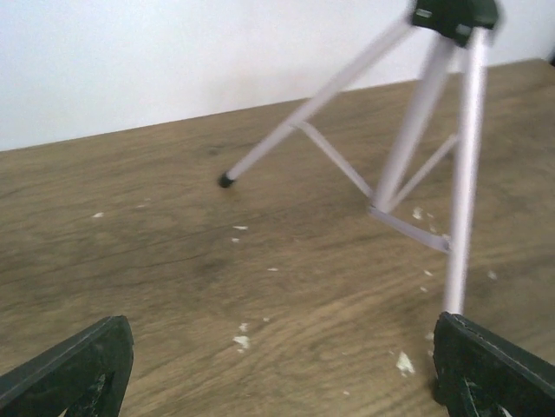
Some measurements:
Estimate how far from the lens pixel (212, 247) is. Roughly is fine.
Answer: The camera is 410 mm from pixel (212, 247).
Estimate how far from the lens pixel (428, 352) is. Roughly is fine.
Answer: The camera is 343 mm from pixel (428, 352).
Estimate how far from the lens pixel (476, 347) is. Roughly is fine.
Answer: The camera is 74 mm from pixel (476, 347).
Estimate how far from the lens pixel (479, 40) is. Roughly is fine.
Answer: The camera is 217 mm from pixel (479, 40).
